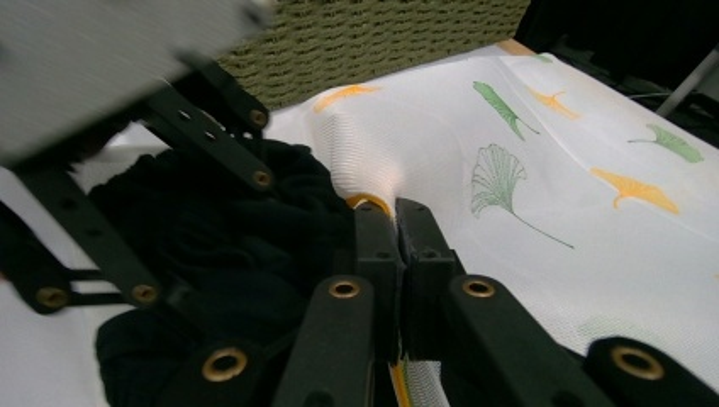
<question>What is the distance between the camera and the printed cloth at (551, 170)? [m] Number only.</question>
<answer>0.287</answer>
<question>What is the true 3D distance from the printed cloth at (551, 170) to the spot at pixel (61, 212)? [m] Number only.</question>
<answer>0.300</answer>
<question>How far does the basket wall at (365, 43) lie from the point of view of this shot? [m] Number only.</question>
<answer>0.323</answer>
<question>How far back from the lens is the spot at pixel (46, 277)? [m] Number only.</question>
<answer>0.106</answer>
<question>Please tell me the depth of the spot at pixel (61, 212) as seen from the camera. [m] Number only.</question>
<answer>0.101</answer>
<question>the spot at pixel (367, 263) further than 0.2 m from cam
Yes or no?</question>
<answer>No</answer>
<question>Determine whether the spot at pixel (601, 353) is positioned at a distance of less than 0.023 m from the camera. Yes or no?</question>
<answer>No</answer>
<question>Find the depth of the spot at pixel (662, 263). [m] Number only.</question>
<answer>0.241</answer>
